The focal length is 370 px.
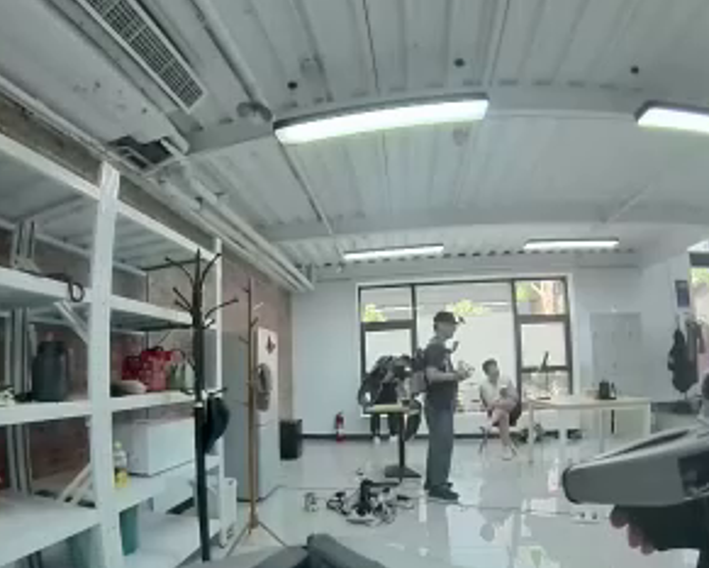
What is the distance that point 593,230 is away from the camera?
14.941 feet

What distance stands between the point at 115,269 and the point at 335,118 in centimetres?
158.0

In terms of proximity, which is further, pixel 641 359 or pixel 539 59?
pixel 641 359

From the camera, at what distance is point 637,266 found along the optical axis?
17.778 feet

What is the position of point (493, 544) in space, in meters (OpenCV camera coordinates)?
(0.921, 1.558, 1.869)

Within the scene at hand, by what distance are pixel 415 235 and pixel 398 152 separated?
75.08 inches

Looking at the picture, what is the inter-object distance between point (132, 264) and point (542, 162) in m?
3.437

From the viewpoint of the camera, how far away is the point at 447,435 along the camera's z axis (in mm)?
3008

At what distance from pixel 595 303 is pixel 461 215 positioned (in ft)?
9.715

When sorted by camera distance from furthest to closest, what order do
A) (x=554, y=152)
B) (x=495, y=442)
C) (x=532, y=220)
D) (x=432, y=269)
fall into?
(x=432, y=269) > (x=495, y=442) > (x=532, y=220) > (x=554, y=152)

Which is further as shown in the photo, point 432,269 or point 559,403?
point 432,269

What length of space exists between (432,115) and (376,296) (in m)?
3.722

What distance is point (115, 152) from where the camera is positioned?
204.8 cm

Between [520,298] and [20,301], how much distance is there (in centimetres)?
584.3

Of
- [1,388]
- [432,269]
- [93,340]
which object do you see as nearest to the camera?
[1,388]

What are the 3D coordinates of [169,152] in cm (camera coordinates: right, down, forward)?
(-114.2, -88.4, 218.3)

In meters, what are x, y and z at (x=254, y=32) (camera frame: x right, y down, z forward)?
(-0.484, -1.362, 1.819)

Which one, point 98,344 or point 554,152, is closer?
point 98,344

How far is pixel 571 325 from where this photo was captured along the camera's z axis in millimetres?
5323

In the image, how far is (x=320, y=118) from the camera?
200.4 centimetres

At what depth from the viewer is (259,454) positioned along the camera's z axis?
2.734 metres

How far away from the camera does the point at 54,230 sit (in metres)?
1.515

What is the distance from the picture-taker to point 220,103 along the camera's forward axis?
2306 mm
